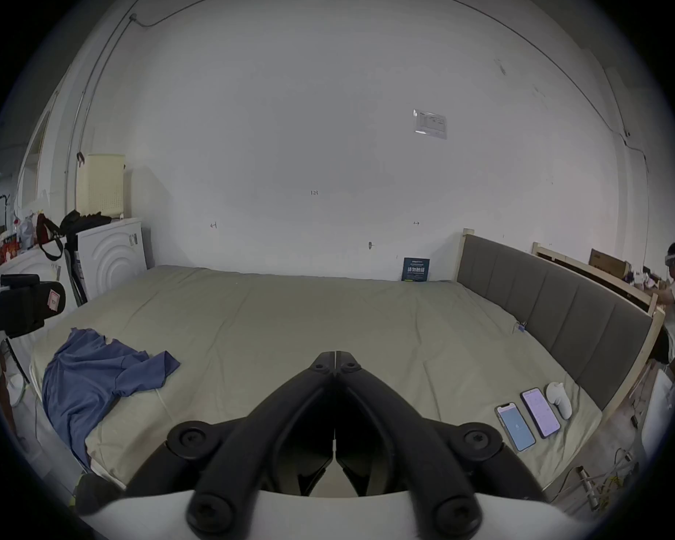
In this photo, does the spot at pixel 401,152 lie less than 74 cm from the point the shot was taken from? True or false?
false
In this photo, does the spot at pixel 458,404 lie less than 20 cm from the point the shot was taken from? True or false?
false
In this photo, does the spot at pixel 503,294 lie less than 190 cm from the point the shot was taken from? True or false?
true
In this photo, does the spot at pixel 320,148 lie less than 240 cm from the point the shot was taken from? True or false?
true
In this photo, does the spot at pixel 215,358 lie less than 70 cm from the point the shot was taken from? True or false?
true
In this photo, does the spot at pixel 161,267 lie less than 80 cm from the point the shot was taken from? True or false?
false
